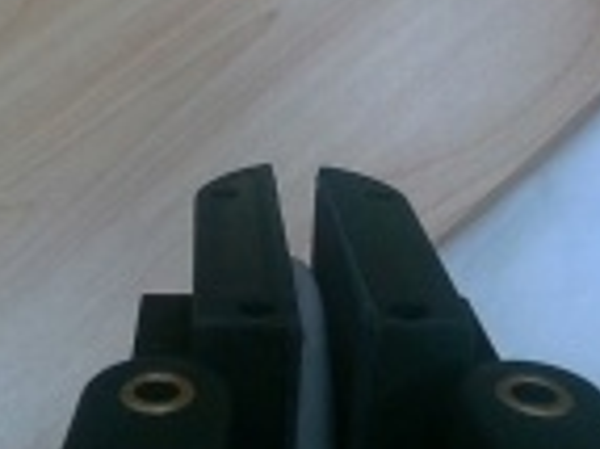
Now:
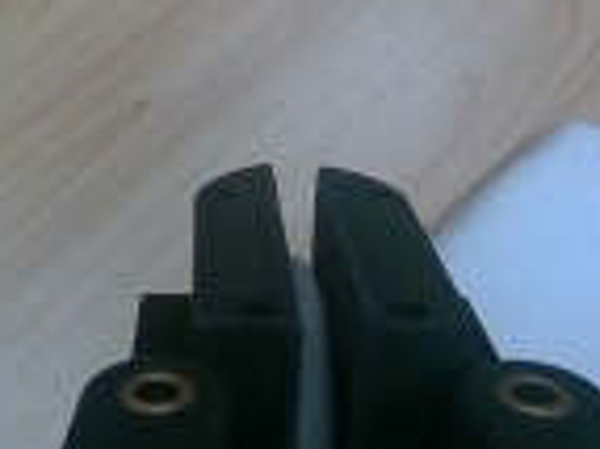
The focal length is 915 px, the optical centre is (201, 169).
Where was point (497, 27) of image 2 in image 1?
out of view
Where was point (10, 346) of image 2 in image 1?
[150, 237]
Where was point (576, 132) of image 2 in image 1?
out of view
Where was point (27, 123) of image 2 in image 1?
[160, 31]
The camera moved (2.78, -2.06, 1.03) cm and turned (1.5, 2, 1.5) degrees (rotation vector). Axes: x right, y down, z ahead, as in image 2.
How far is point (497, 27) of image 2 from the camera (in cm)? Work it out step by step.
In image 1: out of view, so can't triangulate
Depth: about 27.0 cm
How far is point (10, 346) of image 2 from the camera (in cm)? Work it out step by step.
In image 1: (150, 237)
Lens distortion: small
Without the rotation = (150, 237) rotated by (-1.5, -2, -1.5) degrees = (120, 263)
Shift in x = 120 - 10 = 110 px
Pixels from centre = 120 - 201 = -81 px
Depth = (focal length * move right - pixels from centre * move ahead) / shift = (915 * 2.78 - (-81) * 1.03) / 110 = (2543.7 - (-83.43)) / 110 = 2627.13 / 110 = 23.9 cm
